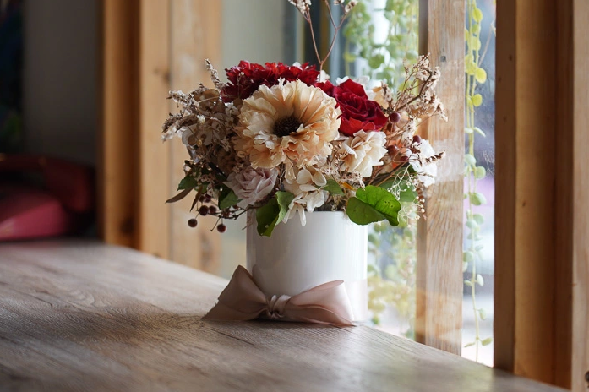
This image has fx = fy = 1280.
**depth from camera for the dried baby's breath sprig near <306, 13>
Give it in cm. Tell me briefly.**
Close to 121 centimetres.

**What's the camera depth reading for the pink satin ribbon bow near <283, 307>, in cm? Tell me briefly.**
112 centimetres from the camera.

**Find the depth of the white ceramic vase near <310, 257>. Give it in cm. Tell me briefly.**
111 centimetres.

**Work out how far the beige gerbera flower near <287, 126> is from the camera's viewpoint. Give it in cm. Tell me briefly.**
Around 106 centimetres.

